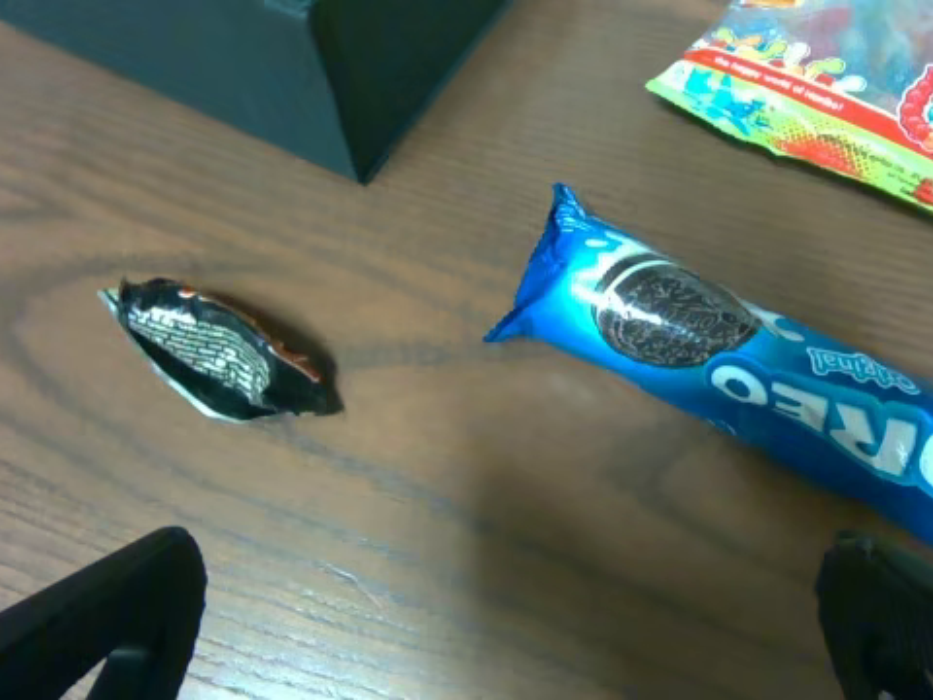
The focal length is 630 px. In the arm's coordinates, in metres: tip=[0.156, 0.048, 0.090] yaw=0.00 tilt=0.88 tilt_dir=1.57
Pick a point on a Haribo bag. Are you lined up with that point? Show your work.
Haribo bag: at (883, 88)
Spot straight below the gripper: (507, 616)
Gap right in the image ≈ 0.143 m
Gap up in the image ≈ 0.183 m
Image right, in the arm's axes = (cos(yaw), sin(yaw)) = (cos(0.00), sin(0.00)) = (1.000, 0.000)
Image up, in the arm's axes = (-sin(yaw), cos(yaw)) = (0.000, 1.000)
Move = gap right × image right + gap up × image up = 0.143 × (1.000, 0.000) + 0.183 × (0.000, 1.000) = (0.143, 0.183) m
Target = tip + move = (0.156, 0.048) + (0.143, 0.183) = (0.299, 0.231) m
Distance to move = √(0.143² + 0.183²) = 0.232 m
Lined up (within 0.02 m)? 0.232 ≥ 0.02, so no
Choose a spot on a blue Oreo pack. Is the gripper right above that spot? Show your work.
Blue Oreo pack: at (786, 380)
Spot straight below the gripper: (507, 616)
Gap right in the image ≈ 0.076 m
Gap up in the image ≈ 0.058 m
Image right, in the arm's axes = (cos(yaw), sin(yaw)) = (cos(0.00), sin(0.00)) = (1.000, 0.000)
Image up, in the arm's axes = (-sin(yaw), cos(yaw)) = (0.000, 1.000)
Move = gap right × image right + gap up × image up = 0.076 × (1.000, 0.000) + 0.058 × (0.000, 1.000) = (0.076, 0.058) m
Target = tip + move = (0.156, 0.048) + (0.076, 0.058) = (0.232, 0.106) m
Distance to move = √(0.076² + 0.058²) = 0.096 m
Lined up (within 0.02 m)? 0.096 ≥ 0.02, so no
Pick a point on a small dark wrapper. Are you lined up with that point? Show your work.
Small dark wrapper: at (220, 350)
Spot straight below the gripper: (507, 616)
Gap right in the image ≈ -0.090 m
Gap up in the image ≈ 0.075 m
Image right, in the arm's axes = (cos(yaw), sin(yaw)) = (cos(0.00), sin(0.00)) = (1.000, 0.000)
Image up, in the arm's axes = (-sin(yaw), cos(yaw)) = (0.000, 1.000)
Move = gap right × image right + gap up × image up = -0.090 × (1.000, 0.000) + 0.075 × (0.000, 1.000) = (-0.090, 0.075) m
Target = tip + move = (0.156, 0.048) + (-0.090, 0.075) = (0.066, 0.123) m
Distance to move = √((-0.090)² + 0.075²) = 0.117 m
Lined up (within 0.02 m)? 0.117 ≥ 0.02, so no
